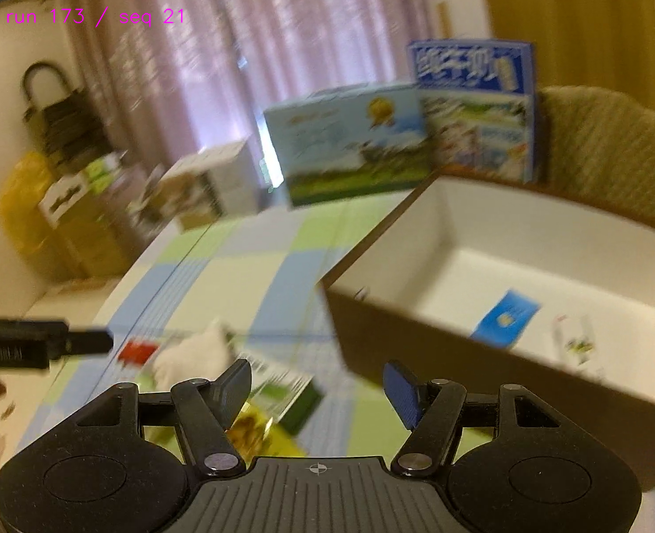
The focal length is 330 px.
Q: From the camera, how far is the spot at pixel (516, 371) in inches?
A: 6.7 inches.
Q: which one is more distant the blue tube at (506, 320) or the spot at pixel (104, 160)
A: The spot at pixel (104, 160).
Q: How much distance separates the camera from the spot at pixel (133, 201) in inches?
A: 45.3 inches.
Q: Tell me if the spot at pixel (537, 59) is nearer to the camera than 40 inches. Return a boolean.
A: True
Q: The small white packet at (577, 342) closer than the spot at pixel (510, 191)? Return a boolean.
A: True
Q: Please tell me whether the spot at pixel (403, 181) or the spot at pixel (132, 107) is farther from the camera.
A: The spot at pixel (132, 107).
